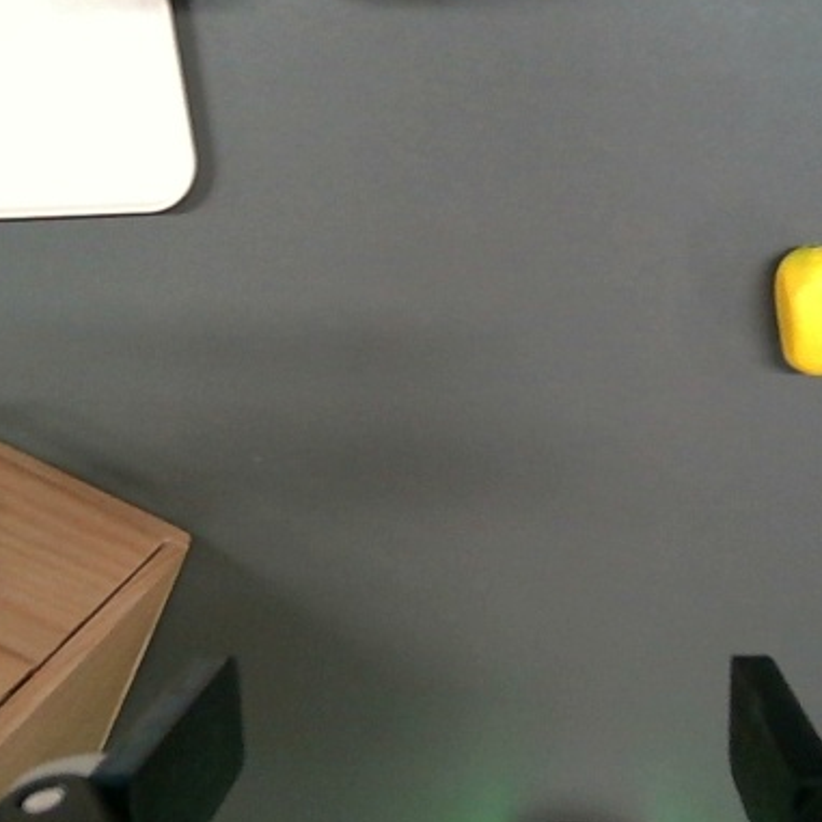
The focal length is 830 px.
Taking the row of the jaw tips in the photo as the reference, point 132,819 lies below it.
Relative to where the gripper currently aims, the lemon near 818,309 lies 18 centimetres right and 6 centimetres up.
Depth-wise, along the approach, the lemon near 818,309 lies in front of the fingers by 35 centimetres.
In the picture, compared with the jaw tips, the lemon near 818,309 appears higher.
